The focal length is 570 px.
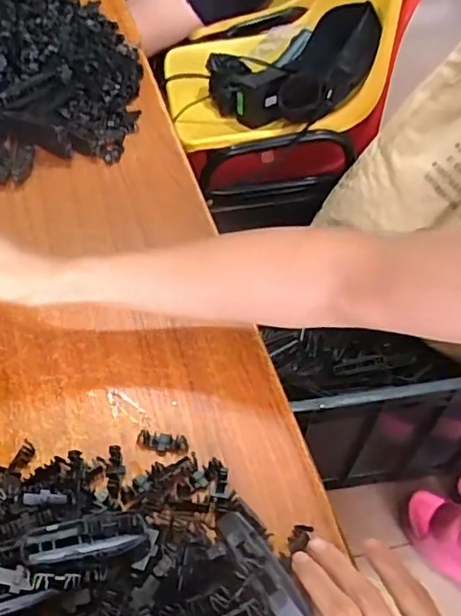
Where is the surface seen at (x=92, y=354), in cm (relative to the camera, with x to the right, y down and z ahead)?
(-11.1, 3.8, 43.5)

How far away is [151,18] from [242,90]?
357 mm

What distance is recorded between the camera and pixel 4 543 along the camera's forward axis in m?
0.31

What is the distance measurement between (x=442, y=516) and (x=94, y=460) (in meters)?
0.74

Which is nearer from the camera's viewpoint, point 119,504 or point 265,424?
point 119,504

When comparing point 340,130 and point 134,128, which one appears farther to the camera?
point 340,130

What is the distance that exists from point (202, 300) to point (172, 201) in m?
0.19

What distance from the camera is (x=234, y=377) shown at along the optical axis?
1.399ft

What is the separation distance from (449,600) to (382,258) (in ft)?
2.43

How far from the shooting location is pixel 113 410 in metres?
0.40

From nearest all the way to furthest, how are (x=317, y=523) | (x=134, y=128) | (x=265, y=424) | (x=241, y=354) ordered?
(x=317, y=523) → (x=265, y=424) → (x=241, y=354) → (x=134, y=128)

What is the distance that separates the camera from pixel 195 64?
3.662 ft

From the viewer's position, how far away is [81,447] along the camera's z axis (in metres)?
0.38

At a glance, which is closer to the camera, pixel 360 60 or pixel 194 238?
pixel 194 238

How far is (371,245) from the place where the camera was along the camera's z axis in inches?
14.93

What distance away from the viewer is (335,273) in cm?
37.8

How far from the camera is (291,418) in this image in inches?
15.93

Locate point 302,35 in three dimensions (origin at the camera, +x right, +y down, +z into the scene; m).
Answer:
(0.117, -0.478, 1.073)

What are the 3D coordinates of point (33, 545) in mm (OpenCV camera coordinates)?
(-115, 138, 307)

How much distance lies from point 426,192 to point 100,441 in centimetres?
65.3

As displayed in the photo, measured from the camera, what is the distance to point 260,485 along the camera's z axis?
36.8 centimetres

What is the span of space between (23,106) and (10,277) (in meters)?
0.31

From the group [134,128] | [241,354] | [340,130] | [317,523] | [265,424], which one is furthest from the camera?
[340,130]
